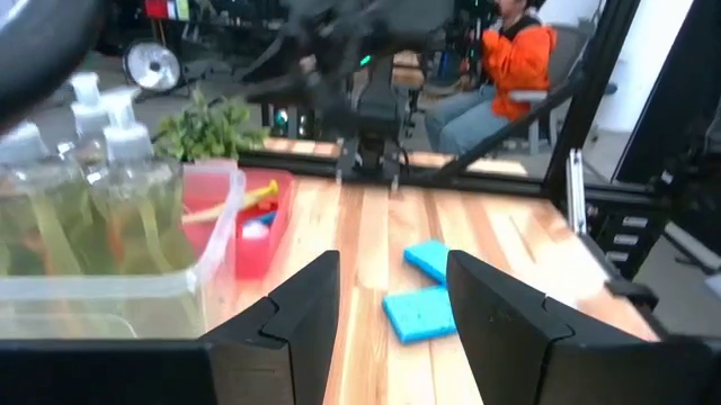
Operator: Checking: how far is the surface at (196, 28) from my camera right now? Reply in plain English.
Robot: It's about 3412 mm away.
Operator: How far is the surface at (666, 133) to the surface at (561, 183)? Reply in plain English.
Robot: Around 2506 mm, point to point.
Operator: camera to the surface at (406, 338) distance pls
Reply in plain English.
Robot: 386 mm.
